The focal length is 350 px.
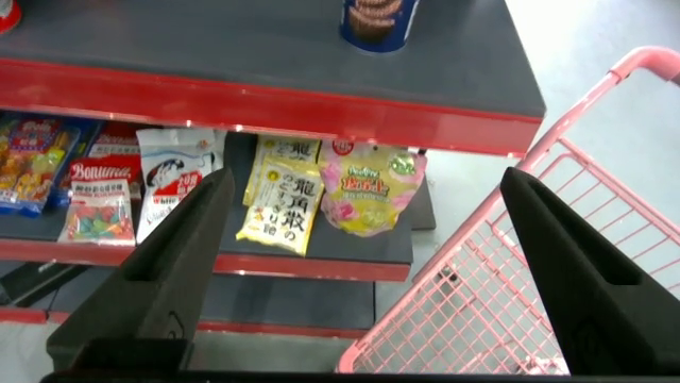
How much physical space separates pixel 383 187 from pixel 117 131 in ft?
1.859

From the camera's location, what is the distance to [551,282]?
0.309 feet

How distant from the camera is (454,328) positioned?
1.109 metres

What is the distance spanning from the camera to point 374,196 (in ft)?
1.940

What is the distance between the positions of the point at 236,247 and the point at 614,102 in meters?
2.112

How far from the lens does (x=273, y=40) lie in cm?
30.7

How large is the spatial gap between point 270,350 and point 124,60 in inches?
36.78

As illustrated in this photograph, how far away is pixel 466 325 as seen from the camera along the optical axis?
3.561 ft

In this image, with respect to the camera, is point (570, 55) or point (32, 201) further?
point (570, 55)

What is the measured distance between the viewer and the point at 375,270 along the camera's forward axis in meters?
0.663

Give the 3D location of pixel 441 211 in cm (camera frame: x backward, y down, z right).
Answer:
(-136.8, 7.2, 40.2)

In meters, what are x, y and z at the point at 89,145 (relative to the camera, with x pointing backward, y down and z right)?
(-0.700, -0.096, -0.499)

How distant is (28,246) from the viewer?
0.621 meters

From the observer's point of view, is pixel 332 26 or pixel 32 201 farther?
pixel 32 201

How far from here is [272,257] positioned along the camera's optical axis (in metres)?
0.640

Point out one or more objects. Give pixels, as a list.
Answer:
- pink cart (499, 277)

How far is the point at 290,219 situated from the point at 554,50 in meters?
2.151

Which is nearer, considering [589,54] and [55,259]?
[55,259]
